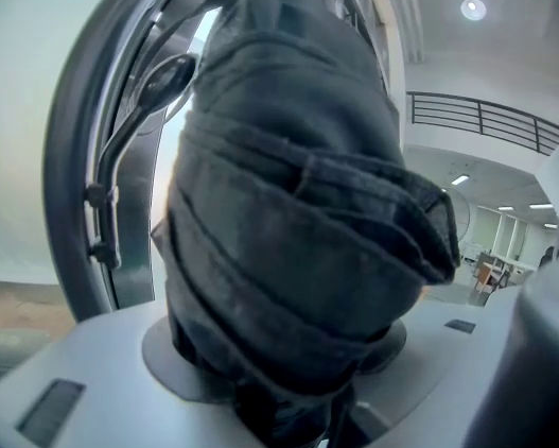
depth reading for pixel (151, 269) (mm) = 330
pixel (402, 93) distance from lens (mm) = 1595
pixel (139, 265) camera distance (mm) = 301
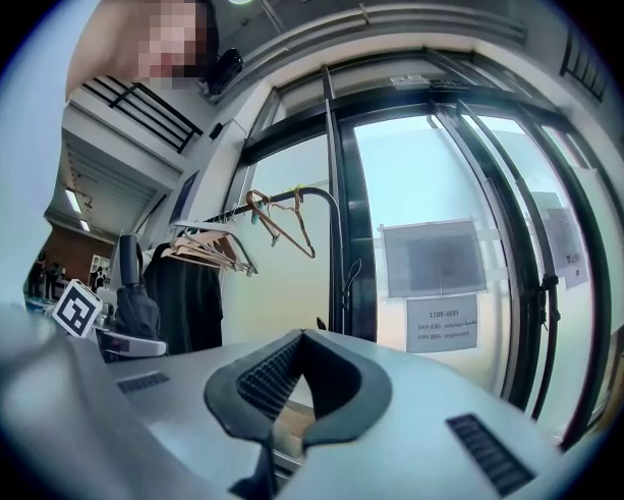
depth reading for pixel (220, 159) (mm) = 1081
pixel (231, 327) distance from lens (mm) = 829
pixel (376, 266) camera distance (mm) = 610
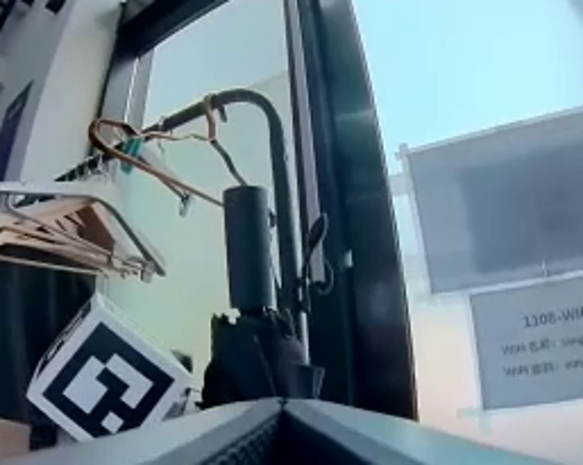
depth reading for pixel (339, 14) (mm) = 848
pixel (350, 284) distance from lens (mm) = 665
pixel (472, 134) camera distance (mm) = 623
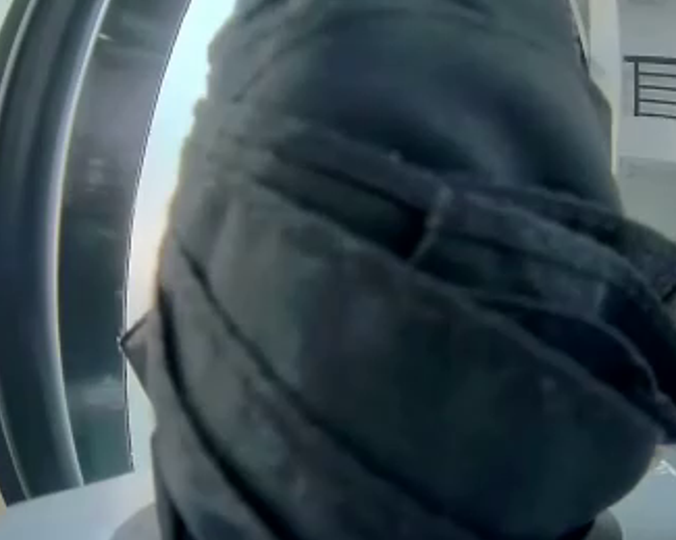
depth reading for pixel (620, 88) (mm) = 1684
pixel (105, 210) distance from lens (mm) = 317
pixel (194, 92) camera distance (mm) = 364
